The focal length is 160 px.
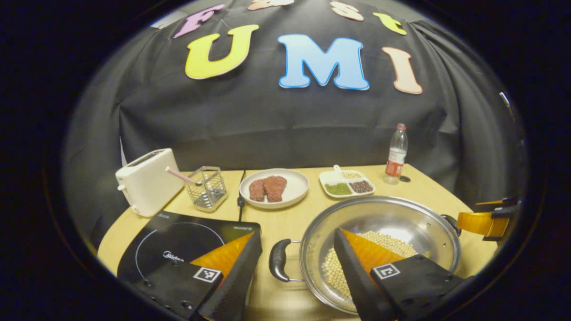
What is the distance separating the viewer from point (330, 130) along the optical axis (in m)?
0.60

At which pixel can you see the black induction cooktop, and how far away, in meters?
(177,237), 0.213 meters

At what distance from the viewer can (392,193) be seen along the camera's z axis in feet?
1.33

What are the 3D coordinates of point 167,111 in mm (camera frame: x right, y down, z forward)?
(-566, -273, 544)

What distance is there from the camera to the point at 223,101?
22.15 inches

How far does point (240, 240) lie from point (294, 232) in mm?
211

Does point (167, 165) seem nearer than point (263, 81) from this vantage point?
Yes

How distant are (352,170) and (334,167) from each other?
0.07 metres

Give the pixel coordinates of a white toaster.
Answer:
[147,181]

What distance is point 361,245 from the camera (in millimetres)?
104

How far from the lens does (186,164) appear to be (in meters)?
0.65

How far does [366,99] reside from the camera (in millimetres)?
547

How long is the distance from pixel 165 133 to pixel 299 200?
71.3 cm

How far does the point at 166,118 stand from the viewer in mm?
555

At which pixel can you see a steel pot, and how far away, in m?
(394, 222), 0.236 m

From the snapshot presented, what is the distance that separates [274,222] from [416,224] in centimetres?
32.5

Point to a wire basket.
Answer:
[206, 188]

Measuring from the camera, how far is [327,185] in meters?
0.47

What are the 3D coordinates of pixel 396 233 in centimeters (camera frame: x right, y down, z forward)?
(22.4, 16.6, 21.8)

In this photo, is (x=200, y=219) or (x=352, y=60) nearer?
(x=200, y=219)

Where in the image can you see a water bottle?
(397,153)
